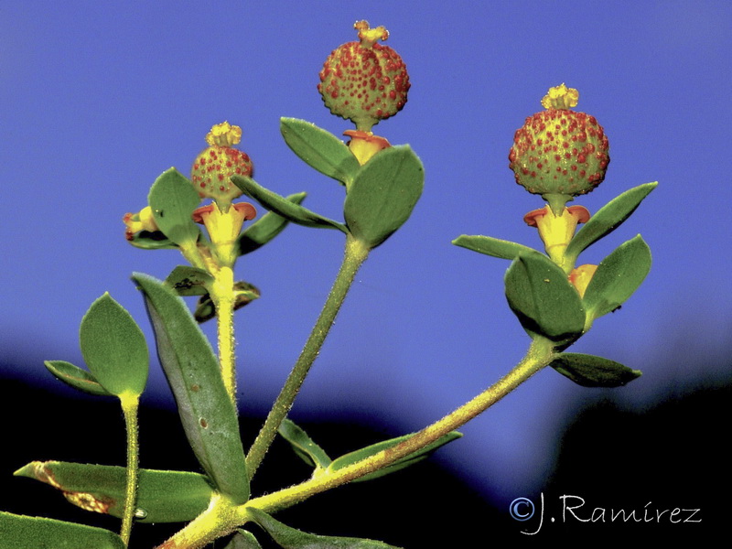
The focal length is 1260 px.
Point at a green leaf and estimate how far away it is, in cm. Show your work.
Location: (197, 390)
Edge pixels: (151, 276), (241, 501)
Size in pixels = √((241 - 151)² + (501 - 276)²) = 242 px
Real size ≈ 1.2 cm
Distance = focal length · real size / size in pixels = 1260 · 1.2 / 242 = 6.2 cm
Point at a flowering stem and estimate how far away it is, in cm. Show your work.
Location: (308, 351)
Edge pixels: (250, 478), (361, 243)
Size in pixels = √((361 - 250)² + (478 - 243)²) = 260 px
Real size ≈ 1.3 cm
Distance = focal length · real size / size in pixels = 1260 · 1.3 / 260 = 6.3 cm
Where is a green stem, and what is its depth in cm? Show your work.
Location: (418, 439)
Edge pixels: (242, 511), (553, 357)
Size in pixels = √((553 - 242)² + (511 - 357)²) = 347 px
Real size ≈ 1.8 cm
Distance = focal length · real size / size in pixels = 1260 · 1.8 / 347 = 6.5 cm
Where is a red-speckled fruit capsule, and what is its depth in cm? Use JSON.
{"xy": [559, 149], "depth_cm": 6.7}
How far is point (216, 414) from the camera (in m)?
0.061
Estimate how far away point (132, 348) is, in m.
0.063
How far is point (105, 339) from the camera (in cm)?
6.2
